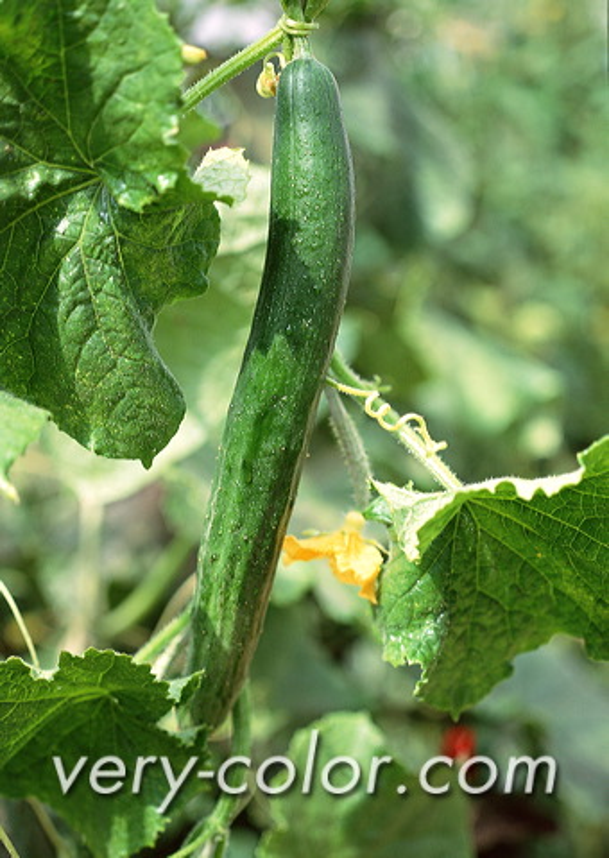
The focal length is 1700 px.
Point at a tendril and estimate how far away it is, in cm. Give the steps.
Position in the image: (400, 421)
Edges: (337, 384), (445, 448)
Size in pixels = √((445 - 337)² + (448 - 384)²) = 126 px
Actual size ≈ 4.2 cm
Depth = focal length · actual size / size in pixels = 1700 · 4.2 / 126 = 56.7 cm
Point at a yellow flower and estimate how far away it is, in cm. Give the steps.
Position in the image: (341, 554)
Edges: (287, 536), (380, 568)
Size in pixels = √((380 - 287)² + (568 - 536)²) = 98 px
Actual size ≈ 3.4 cm
Depth = focal length · actual size / size in pixels = 1700 · 3.4 / 98 = 59.0 cm
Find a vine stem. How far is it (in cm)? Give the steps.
Position in the image: (396, 425)
Edges: (332, 360), (461, 486)
Size in pixels = √((461 - 332)² + (486 - 360)²) = 180 px
Actual size ≈ 6.1 cm
Depth = focal length · actual size / size in pixels = 1700 · 6.1 / 180 = 57.6 cm
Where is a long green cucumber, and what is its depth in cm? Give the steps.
Position in the image: (273, 380)
Edges: (214, 724), (326, 68)
Size in pixels = √((326 - 214)² + (724 - 68)²) = 665 px
Actual size ≈ 21.7 cm
Depth = focal length · actual size / size in pixels = 1700 · 21.7 / 665 = 55.5 cm
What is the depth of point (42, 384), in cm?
55.8
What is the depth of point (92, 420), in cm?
55.3
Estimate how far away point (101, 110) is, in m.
0.510
